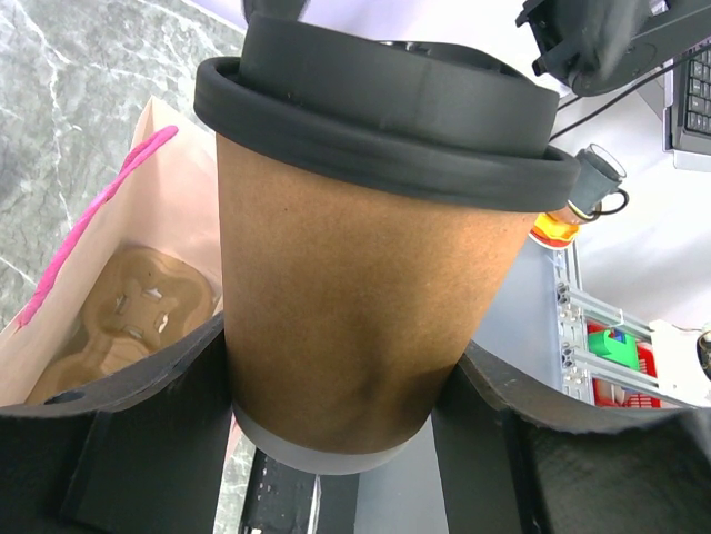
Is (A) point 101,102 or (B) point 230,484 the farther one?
(A) point 101,102

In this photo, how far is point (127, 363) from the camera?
0.39m

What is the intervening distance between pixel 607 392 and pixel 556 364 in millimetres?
184

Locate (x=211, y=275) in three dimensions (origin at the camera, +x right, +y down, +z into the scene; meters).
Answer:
(-0.147, 0.006, 0.448)

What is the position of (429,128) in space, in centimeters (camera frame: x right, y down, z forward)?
(1.2, -2.2, 6.7)

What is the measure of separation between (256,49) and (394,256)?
1.77 inches

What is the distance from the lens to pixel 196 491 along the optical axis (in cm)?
9.9

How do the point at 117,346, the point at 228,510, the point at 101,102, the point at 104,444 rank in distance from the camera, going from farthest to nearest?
the point at 101,102
the point at 228,510
the point at 117,346
the point at 104,444

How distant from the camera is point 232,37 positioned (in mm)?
630

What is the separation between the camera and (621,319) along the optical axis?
86.2cm

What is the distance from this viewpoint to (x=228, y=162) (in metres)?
0.08

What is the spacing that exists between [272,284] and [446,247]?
1.36 inches

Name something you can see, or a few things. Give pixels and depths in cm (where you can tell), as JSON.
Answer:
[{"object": "bag", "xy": [178, 167]}, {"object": "pulp cup carrier", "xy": [133, 307], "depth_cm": 43.9}]

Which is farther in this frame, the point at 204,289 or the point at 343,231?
the point at 204,289

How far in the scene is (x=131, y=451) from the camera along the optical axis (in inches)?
2.78

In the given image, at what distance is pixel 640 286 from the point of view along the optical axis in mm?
1195

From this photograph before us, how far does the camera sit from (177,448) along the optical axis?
0.09 metres

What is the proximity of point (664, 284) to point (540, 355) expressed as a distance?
27.04 inches
